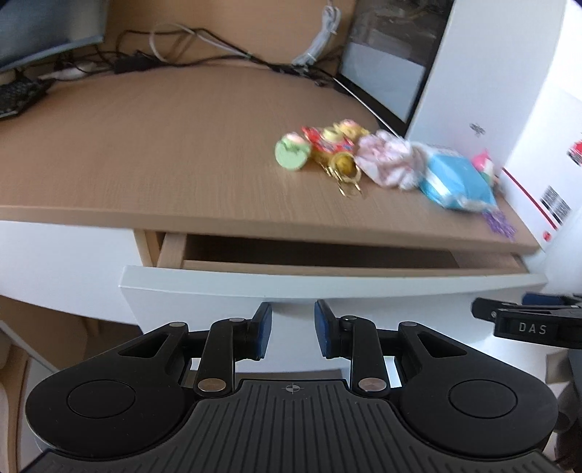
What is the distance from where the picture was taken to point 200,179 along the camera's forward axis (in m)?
0.187

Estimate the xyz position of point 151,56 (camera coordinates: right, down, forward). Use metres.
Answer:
(-0.346, -0.451, 0.467)

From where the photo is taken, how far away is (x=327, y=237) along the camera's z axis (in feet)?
0.588

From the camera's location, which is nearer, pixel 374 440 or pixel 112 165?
pixel 374 440

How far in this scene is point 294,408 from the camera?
0.174 feet

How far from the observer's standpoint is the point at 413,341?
79mm

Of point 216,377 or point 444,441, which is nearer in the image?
point 444,441

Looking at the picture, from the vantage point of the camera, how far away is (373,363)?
2.76 inches

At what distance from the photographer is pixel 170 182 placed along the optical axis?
179mm

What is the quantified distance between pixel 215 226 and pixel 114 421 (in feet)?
0.447

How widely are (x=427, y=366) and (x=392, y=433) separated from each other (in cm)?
2.7

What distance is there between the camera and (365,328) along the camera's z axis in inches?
3.63

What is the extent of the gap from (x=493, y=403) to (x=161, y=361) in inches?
3.54

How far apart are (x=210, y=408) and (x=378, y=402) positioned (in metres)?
0.039

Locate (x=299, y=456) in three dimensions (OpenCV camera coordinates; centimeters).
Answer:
(0.1, 4.0, 3.9)

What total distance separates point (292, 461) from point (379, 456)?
0.017 meters

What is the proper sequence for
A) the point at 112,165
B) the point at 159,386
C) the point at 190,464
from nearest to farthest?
the point at 190,464 < the point at 159,386 < the point at 112,165

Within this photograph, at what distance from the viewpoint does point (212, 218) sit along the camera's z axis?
16.3 centimetres

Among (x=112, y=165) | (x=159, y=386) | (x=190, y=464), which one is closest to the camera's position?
(x=190, y=464)

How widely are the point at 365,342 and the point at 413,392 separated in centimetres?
2.8

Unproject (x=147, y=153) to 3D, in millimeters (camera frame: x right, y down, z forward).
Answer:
(-128, -78, 201)

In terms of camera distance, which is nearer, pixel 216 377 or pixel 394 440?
pixel 394 440

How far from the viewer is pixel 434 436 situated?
40 millimetres
